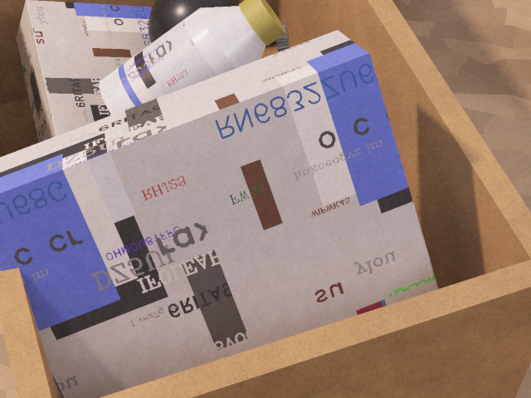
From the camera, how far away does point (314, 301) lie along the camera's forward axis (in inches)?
20.03

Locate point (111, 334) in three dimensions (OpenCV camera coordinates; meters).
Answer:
(-0.077, 0.068, 0.494)

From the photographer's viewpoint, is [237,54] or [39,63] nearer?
[237,54]

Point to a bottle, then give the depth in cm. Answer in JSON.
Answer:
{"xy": [193, 53], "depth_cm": 57.3}

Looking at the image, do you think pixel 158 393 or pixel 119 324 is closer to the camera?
pixel 158 393

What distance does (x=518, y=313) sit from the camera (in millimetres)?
485

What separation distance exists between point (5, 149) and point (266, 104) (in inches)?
13.04

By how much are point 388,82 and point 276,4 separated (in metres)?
0.215

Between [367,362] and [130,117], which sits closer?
[367,362]

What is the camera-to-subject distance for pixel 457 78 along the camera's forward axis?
0.783 metres

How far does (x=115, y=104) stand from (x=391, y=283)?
0.648 feet

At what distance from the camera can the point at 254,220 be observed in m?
0.486

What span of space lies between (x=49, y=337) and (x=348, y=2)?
28.2cm

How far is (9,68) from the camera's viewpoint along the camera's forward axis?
0.737 metres

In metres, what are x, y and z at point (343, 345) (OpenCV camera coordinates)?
(0.035, 0.066, 0.446)

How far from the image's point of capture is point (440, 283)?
60.2cm

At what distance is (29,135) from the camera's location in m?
0.743

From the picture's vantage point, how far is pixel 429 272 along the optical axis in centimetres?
51.6
